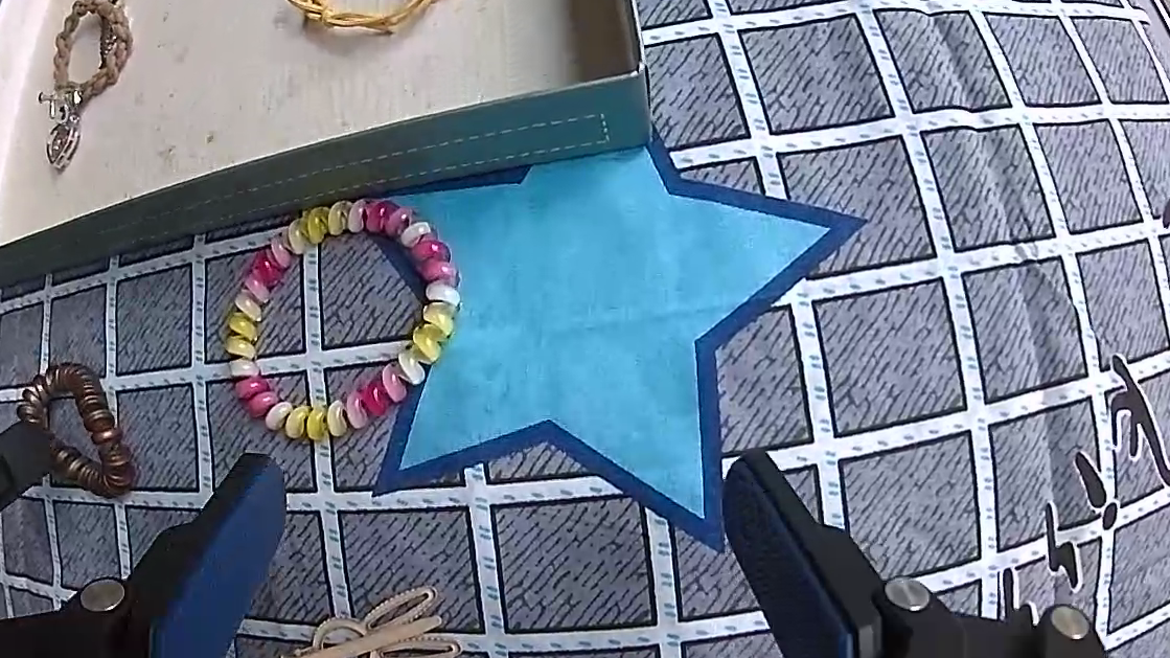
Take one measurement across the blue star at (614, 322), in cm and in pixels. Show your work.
Actual size ≈ 8.1 cm
Opposite edges: (591, 470), (642, 150)
Size in pixels = √((642 − 591)² + (470 − 150)²) = 324 px
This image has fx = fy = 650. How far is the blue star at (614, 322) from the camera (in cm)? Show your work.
Distance from the camera = focal length × actual size ÷ size in pixels = 650 × 8.1 ÷ 324 = 16.2 cm
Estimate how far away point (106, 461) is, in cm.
16.6
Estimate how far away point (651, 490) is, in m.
0.143
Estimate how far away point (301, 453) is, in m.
0.167
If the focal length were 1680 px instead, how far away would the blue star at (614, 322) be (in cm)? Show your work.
Distance from the camera = focal length × actual size ÷ size in pixels = 1680 × 8.1 ÷ 324 = 42.0 cm
